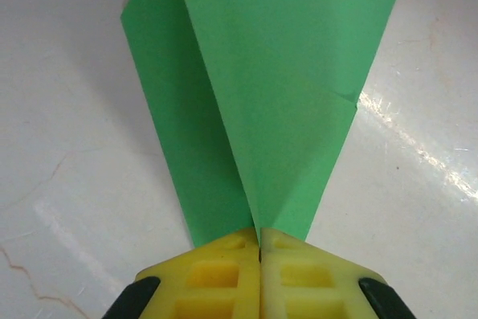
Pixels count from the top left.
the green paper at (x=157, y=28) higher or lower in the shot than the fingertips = higher
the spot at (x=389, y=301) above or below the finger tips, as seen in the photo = below
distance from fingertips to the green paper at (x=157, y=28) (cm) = 9
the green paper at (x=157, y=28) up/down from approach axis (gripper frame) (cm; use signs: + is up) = 5
